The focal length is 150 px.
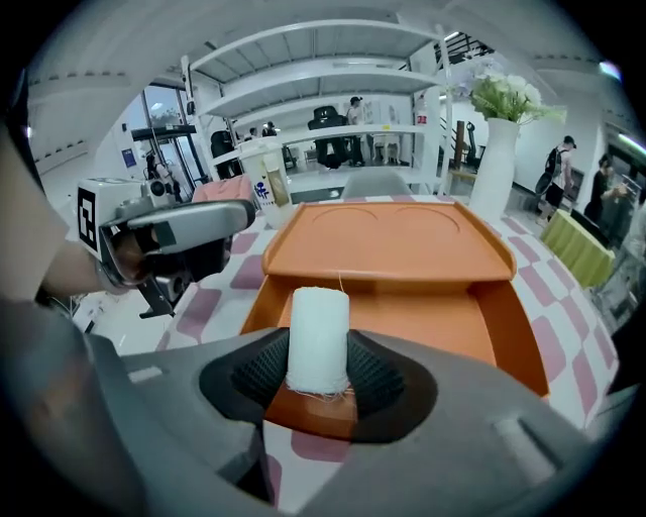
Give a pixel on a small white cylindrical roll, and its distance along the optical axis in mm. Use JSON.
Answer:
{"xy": [317, 339], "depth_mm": 89}

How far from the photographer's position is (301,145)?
14.865ft

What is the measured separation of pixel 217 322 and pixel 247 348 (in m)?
0.17

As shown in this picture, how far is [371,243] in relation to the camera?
14.8 centimetres

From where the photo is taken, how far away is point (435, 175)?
1365mm

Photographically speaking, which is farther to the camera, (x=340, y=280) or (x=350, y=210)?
(x=350, y=210)

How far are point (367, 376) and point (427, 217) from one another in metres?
0.19

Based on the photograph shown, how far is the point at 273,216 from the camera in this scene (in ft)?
1.06

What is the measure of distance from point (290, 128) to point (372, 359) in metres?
5.67

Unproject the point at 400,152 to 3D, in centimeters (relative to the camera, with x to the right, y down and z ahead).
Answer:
(189.9, -243.4, 298.2)

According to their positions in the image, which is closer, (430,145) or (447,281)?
(447,281)

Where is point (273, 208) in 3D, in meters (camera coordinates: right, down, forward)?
(-0.100, -0.100, 0.309)

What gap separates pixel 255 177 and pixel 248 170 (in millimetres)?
19

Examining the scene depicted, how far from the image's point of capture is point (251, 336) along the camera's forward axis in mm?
77

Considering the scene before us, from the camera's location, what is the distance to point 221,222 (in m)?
0.10

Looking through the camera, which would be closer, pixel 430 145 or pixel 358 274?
pixel 358 274

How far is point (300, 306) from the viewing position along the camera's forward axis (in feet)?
0.33

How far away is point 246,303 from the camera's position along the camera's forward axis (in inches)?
7.85

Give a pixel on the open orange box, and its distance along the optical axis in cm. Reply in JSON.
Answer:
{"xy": [425, 317], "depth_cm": 13.6}
